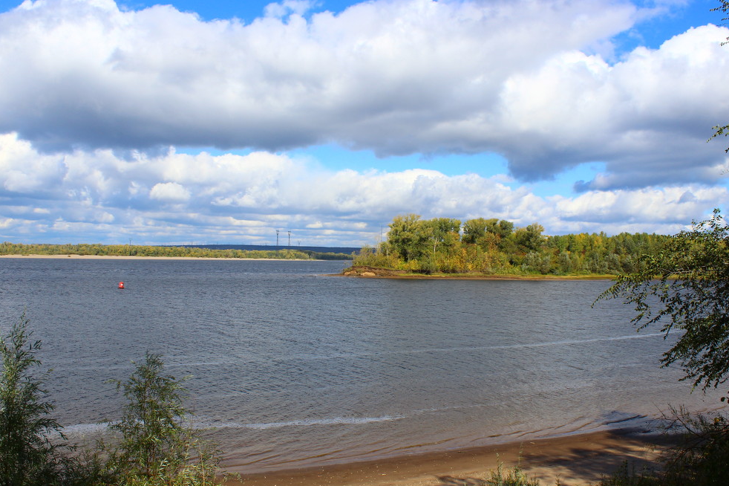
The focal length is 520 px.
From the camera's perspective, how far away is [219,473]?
12.1 metres

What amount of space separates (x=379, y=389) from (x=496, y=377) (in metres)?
6.90

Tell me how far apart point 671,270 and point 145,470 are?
34.8ft

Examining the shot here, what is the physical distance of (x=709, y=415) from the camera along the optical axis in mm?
19628

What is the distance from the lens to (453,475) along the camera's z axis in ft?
49.8

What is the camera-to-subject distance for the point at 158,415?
9.34 m

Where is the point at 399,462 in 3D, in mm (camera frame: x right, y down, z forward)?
(1113, 6892, 16381)

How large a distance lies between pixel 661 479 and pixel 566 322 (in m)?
43.4

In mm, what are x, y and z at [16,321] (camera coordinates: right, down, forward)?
(-30184, 6795, 45606)

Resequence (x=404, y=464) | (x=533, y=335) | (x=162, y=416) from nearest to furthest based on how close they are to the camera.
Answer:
(x=162, y=416) < (x=404, y=464) < (x=533, y=335)

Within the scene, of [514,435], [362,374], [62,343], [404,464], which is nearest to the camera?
[404,464]

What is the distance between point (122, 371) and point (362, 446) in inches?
636

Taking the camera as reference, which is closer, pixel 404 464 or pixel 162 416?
pixel 162 416

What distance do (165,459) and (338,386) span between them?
17348mm

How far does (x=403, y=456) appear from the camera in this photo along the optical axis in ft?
55.7

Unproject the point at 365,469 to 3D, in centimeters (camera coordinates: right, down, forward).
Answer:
(4, 687, 1586)

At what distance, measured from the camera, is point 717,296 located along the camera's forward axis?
10.1 metres

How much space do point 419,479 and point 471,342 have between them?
25.0 m

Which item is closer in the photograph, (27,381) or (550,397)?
(27,381)

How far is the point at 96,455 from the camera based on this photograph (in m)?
10.4

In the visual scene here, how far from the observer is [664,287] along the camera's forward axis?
10320 mm

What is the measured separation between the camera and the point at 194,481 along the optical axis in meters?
8.64

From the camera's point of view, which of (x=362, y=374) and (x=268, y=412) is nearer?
(x=268, y=412)
